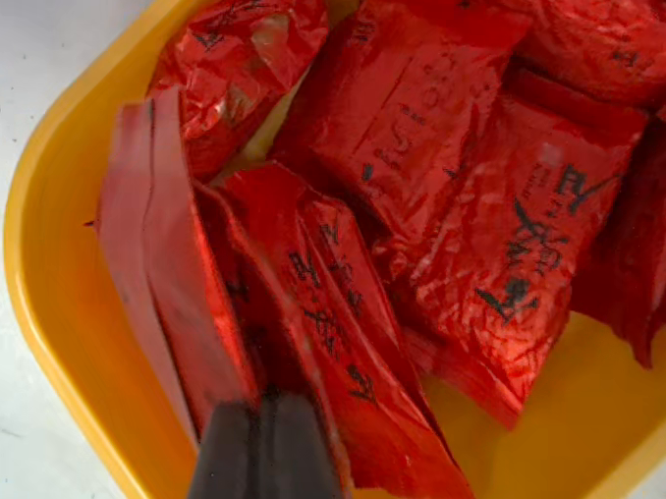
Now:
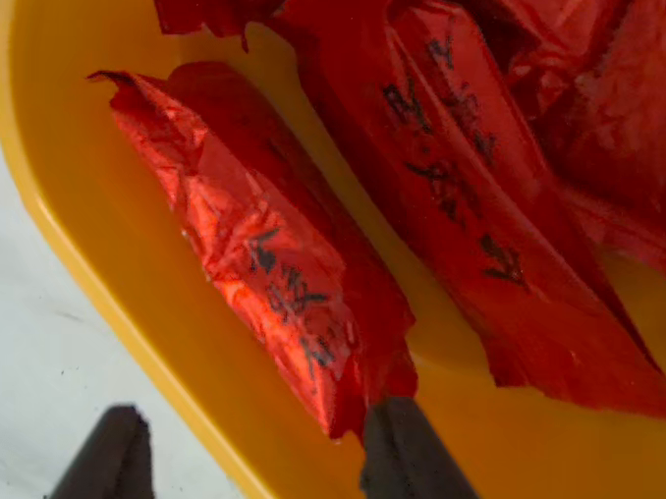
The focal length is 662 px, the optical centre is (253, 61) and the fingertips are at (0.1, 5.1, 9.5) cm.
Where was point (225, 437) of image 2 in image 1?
out of view
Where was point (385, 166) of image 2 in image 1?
[288, 309]
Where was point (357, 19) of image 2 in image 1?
[276, 205]
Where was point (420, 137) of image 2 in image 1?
[312, 290]
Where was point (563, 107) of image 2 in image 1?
[407, 277]
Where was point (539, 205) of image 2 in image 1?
[387, 345]
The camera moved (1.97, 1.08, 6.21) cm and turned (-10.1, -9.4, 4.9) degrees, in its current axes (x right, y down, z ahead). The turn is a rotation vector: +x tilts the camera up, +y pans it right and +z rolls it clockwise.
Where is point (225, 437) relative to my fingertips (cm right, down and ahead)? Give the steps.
In image 1: out of view, so can't triangulate
Depth by eye ≈ 12.7 cm
Right of the camera ≈ -0.5 cm
Down from the camera ≈ 6.7 cm
From the fingertips = (right, down, depth) - fingertips = (-0.5, 6.7, 12.7) - (0.1, 5.1, 9.5) = (-0.6, 1.6, 3.2) cm
Between the fingers? no
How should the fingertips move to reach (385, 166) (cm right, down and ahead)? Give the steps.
In image 1: (288, 309)
Lens distortion: small, but non-square pixels can throw off triangulation
Depth by eye ≈ 15.2 cm
Right of the camera = (x - centre x) × depth / focal length = (385 - 253) × 15.2 / 662 = 3.0 cm
Down from the camera = (y - centre y) × depth / focal length = (166 - 61) × 15.2 / 662 = 2.4 cm
From the fingertips = (right, down, depth) - fingertips = (3.0, 2.4, 15.2) - (0.1, 5.1, 9.5) = (2.9, -2.7, 5.7) cm
Between the fingers? no
